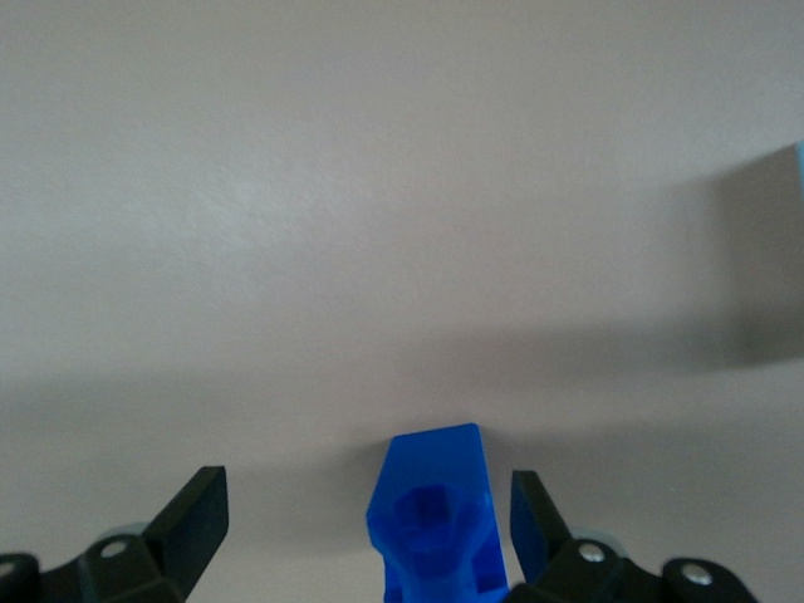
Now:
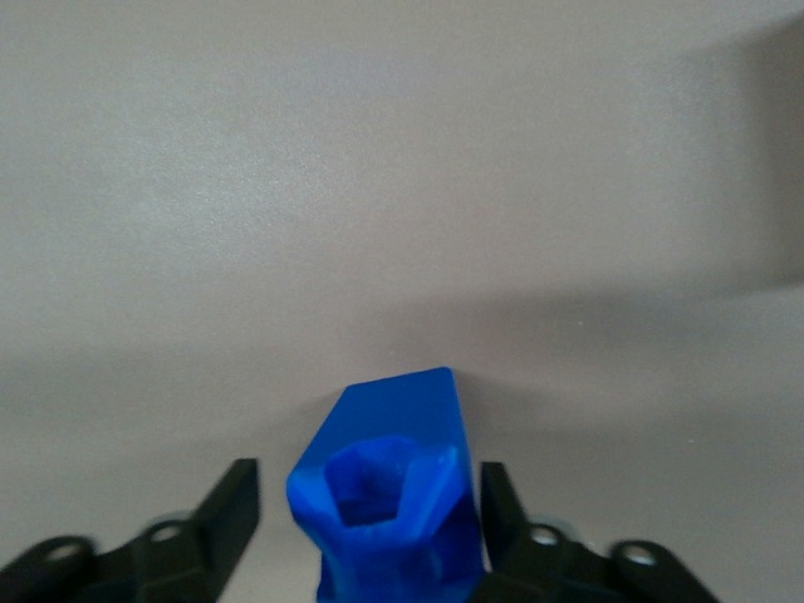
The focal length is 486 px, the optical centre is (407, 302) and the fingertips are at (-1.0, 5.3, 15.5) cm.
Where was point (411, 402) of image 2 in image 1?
[450, 454]
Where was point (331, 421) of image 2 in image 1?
[388, 465]
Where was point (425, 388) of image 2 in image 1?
[459, 441]
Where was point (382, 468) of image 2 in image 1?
[433, 507]
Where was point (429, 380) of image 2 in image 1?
[461, 433]
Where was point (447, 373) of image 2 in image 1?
[475, 429]
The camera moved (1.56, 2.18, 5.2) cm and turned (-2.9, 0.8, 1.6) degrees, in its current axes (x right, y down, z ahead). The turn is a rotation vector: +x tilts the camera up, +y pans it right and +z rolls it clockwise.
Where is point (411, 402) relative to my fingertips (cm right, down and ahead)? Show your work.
Same point in image 1: (450, 454)
Lens distortion: small
With the camera's turn undone = (450, 454) rotated by (2.9, -0.8, -1.6) degrees = (446, 426)
Shift in x = 446 - 411 = 35 px
Pixels from centre = 446 - 407 = 39 px
Depth = (focal length * move right - pixels from centre * move ahead) / shift = (486 * 1.56 - 39 * 5.2) / 35 = (758.16 - 202.8) / 35 = 555.36 / 35 = 15.9 cm
Right of the camera = (x - centre x) * depth / focal length = (411 - 407) * 15.9 / 486 = 0.1 cm
Down from the camera = (y - centre y) * depth / focal length = (402 - 302) * 15.9 / 486 = 3.3 cm
Offset = (right, down, depth) - fingertips = (0.1, 3.3, 15.9) - (-1.0, 5.3, 15.5) = (1.1, -2.0, 0.4) cm
Between the fingers? no
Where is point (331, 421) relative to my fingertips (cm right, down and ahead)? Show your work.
Same point in image 1: (388, 465)
Lens distortion: small
With the camera's turn undone = (388, 465) rotated by (2.9, -0.8, -1.6) degrees = (386, 439)
Shift in x = 386 - 331 = 55 px
Pixels from centre = 386 - 407 = -21 px
Depth = (focal length * move right - pixels from centre * move ahead) / shift = (486 * 1.56 - (-21) * 5.2) / 55 = (758.16 - (-109.2)) / 55 = 867.36 / 55 = 15.8 cm
Right of the camera = (x - centre x) * depth / focal length = (331 - 407) * 15.8 / 486 = -2.5 cm
Down from the camera = (y - centre y) * depth / focal length = (421 - 302) * 15.8 / 486 = 3.9 cm
Offset = (right, down, depth) - fingertips = (-2.5, 3.9, 15.8) - (-1.0, 5.3, 15.5) = (-1.5, -1.4, 0.3) cm
Between the fingers? maybe
